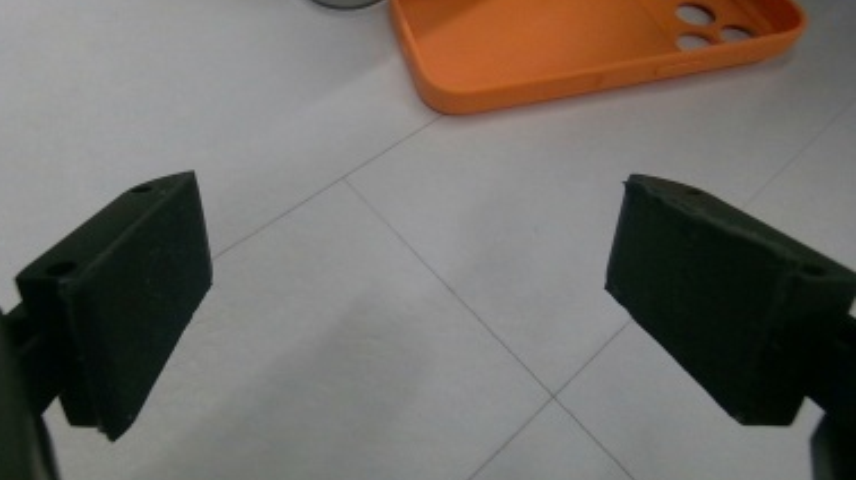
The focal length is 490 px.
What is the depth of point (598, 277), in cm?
14.9
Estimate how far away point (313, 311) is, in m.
0.142
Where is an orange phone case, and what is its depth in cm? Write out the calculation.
Pixel: (517, 37)
Edge pixels: (401, 41), (793, 41)
Apparent span = 793 - 401 = 392 px
Real span ~ 15.4 cm
Depth = focal length * real span / apparent span = 490 * 15.4 / 392 = 19.2 cm
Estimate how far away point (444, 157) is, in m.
0.172
